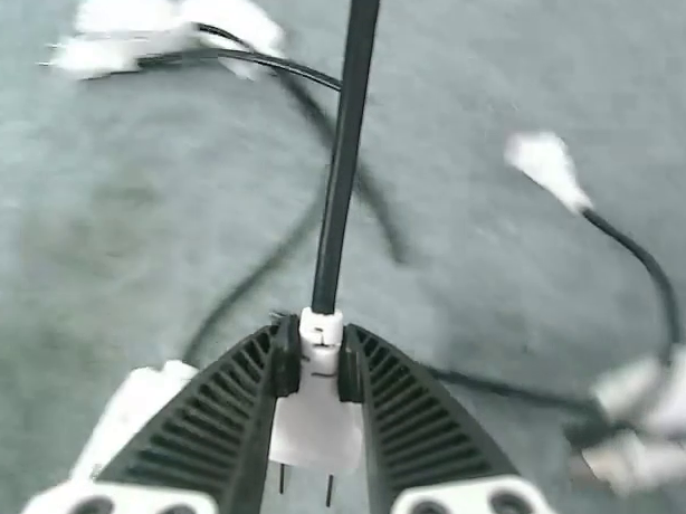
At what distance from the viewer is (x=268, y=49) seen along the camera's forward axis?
26.3cm

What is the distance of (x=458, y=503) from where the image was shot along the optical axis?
0.075 meters

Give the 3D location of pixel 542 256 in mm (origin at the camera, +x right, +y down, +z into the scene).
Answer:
(87, 0, 223)

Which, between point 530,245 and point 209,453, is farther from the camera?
point 530,245

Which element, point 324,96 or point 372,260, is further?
point 324,96

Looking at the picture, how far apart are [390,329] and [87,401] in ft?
0.437

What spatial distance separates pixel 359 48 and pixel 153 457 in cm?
8.2

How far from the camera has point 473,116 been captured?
0.250 metres

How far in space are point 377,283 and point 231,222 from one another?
7.6 centimetres

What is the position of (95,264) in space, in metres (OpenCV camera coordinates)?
(-0.117, 0.003, 0.240)

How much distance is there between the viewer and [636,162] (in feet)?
0.766

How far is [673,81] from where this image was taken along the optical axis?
246 millimetres

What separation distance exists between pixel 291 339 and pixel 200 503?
0.044 metres

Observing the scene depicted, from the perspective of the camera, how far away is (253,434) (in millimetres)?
92

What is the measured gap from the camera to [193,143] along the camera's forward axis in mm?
259

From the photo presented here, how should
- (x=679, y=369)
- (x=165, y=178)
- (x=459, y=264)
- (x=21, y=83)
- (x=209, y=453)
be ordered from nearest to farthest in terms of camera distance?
(x=209, y=453) → (x=679, y=369) → (x=459, y=264) → (x=165, y=178) → (x=21, y=83)

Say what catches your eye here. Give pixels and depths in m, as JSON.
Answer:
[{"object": "white two-prong plug", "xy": [313, 416], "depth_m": 0.124}]

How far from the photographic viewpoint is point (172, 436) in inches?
3.46
